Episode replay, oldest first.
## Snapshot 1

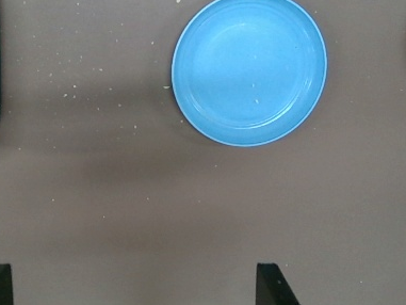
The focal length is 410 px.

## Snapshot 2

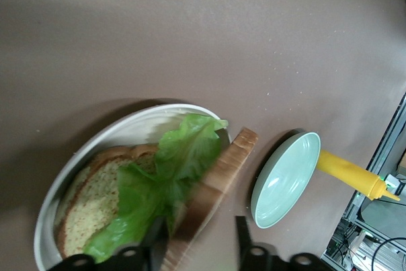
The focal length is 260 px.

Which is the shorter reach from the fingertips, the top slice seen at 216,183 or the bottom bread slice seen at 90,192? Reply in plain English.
It's the top slice that's closer.

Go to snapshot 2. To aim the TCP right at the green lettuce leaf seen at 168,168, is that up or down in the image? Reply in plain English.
Head up to aim at the green lettuce leaf seen at 168,168.

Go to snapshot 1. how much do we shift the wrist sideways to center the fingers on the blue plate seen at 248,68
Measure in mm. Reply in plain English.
Probably 122 millimeters right.

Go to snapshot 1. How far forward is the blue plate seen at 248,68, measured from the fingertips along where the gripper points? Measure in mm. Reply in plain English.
383 millimeters.

